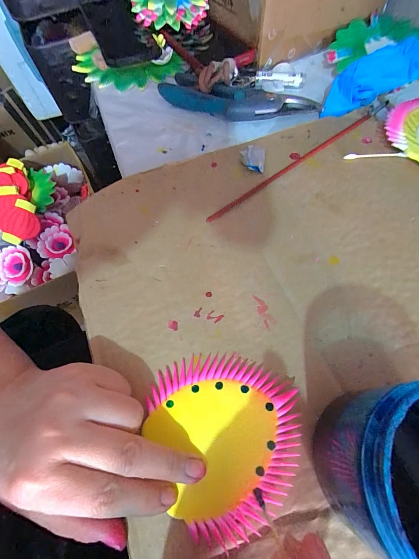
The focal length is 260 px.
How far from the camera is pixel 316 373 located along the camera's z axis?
0.193m

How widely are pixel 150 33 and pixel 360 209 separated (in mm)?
412

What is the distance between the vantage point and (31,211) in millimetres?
644

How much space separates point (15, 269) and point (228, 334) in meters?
0.661

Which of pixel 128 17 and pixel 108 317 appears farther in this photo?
pixel 128 17

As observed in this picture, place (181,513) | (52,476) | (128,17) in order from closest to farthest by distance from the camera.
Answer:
(52,476), (181,513), (128,17)

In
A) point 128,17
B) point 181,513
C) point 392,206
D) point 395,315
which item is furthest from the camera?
point 128,17

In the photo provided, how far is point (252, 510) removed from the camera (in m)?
0.156

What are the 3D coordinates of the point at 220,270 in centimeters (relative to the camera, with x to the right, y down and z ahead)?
(1.0, -0.8, 22.9)

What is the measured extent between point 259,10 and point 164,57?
0.133 meters

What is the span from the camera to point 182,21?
37.7 cm

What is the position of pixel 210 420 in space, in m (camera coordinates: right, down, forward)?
(0.001, 0.094, 0.177)

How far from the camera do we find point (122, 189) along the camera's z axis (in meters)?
0.277

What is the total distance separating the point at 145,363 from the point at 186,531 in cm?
10.2

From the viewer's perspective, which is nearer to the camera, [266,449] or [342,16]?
[266,449]

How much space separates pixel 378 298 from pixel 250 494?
0.549 ft

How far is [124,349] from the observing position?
206mm

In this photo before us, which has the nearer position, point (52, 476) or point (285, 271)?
point (52, 476)

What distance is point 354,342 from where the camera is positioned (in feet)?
0.654

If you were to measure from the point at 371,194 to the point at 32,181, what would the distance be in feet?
2.613

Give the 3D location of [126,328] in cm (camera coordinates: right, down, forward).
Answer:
(-6.6, 3.9, 21.2)

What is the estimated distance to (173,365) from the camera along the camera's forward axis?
19.8 cm

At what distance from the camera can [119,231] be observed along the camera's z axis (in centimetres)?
25.3
